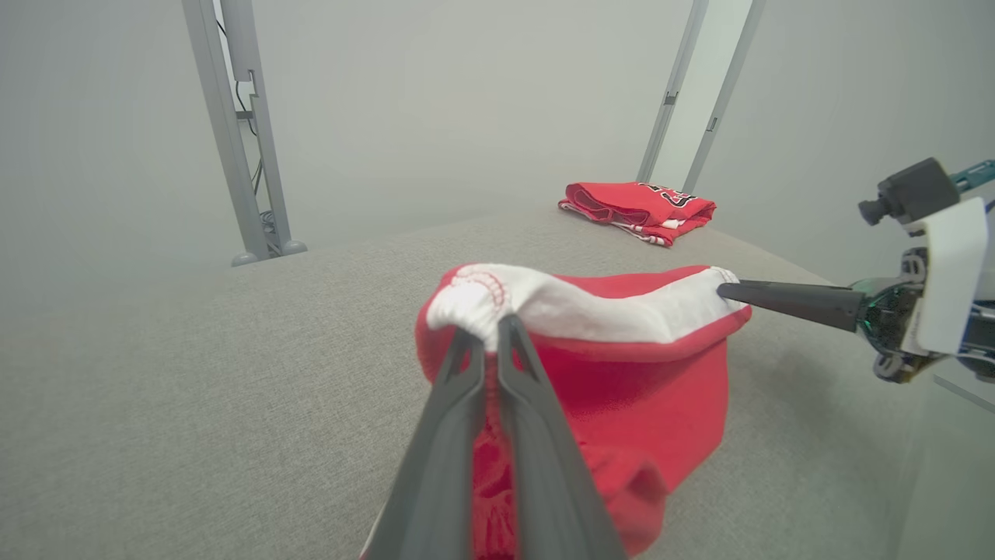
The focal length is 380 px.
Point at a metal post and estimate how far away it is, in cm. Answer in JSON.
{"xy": [689, 29], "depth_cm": 93.5}
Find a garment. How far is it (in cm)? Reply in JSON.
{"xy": [658, 212], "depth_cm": 52.1}
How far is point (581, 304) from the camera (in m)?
0.123
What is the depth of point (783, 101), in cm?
87.8
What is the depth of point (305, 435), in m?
0.210
